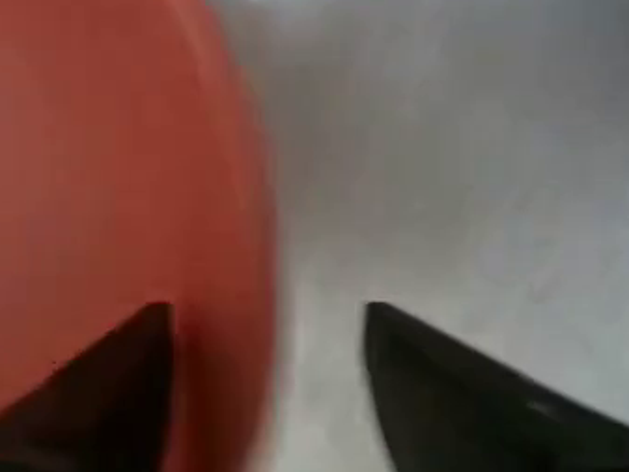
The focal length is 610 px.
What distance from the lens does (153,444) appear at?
87mm

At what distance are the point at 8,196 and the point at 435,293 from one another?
0.331 feet

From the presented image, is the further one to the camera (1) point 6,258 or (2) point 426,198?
(2) point 426,198

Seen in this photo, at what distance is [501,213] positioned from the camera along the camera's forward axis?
147 millimetres

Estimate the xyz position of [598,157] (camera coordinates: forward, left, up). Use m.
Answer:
(0.144, -0.061, 0.017)

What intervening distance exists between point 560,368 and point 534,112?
0.201 ft

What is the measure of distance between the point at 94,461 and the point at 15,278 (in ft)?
0.246

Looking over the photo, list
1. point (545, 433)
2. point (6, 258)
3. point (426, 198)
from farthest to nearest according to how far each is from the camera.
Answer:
1. point (426, 198)
2. point (6, 258)
3. point (545, 433)

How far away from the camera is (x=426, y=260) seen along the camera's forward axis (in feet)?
0.492

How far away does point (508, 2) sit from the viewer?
0.136 m

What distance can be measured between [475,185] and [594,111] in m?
0.029

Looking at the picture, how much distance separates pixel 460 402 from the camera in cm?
7.6

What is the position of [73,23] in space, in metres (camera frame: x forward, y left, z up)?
(0.109, 0.046, 0.041)

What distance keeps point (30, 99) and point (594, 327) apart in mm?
137

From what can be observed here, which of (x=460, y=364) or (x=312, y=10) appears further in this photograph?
(x=312, y=10)

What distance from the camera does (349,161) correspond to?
0.474ft

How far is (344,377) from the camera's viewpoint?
0.157 m

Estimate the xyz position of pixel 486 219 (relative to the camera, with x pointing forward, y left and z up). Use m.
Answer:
(0.147, -0.038, 0.004)

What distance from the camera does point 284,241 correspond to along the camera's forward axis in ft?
0.489

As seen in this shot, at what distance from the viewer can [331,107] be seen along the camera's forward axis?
5.57 inches

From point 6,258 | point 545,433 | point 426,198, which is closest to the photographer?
point 545,433

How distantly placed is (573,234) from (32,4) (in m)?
0.127

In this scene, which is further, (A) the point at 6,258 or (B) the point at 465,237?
(B) the point at 465,237
